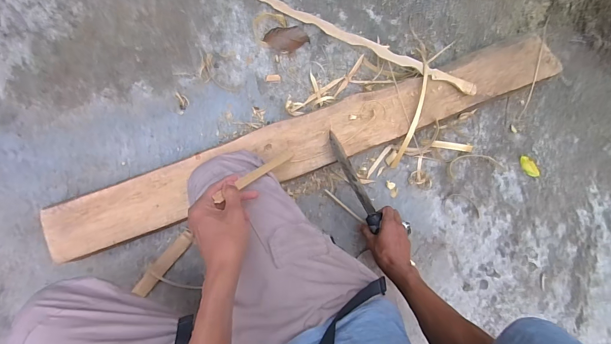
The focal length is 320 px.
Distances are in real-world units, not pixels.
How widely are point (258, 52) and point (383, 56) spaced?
0.283 meters

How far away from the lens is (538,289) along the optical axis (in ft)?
2.272

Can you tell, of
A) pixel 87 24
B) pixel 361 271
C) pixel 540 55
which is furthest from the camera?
pixel 87 24

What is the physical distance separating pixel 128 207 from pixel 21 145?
295 mm

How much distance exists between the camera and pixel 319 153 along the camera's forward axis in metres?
0.667

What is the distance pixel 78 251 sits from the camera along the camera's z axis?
64.1 cm

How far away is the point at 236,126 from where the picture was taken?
0.718m

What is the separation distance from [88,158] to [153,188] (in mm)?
188

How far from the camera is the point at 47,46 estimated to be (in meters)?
0.733

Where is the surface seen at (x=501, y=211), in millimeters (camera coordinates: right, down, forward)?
(443, 88, 707)

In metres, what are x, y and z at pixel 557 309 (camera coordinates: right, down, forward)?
(0.558, 0.304, 0.691)

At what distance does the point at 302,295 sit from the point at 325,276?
0.042 metres

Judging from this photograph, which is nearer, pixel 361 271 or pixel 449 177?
pixel 361 271

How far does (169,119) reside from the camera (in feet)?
2.350

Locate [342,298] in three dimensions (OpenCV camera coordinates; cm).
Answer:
(5.1, 17.2, 43.3)

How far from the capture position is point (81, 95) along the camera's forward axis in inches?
28.36

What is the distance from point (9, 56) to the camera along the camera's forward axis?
73.1 centimetres

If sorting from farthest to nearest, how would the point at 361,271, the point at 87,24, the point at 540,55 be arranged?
the point at 87,24 > the point at 540,55 > the point at 361,271

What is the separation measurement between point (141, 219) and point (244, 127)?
0.925ft

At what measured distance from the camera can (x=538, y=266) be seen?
696 mm

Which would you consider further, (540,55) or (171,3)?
(171,3)

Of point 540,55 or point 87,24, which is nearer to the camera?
point 540,55

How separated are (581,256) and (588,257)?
0.052ft
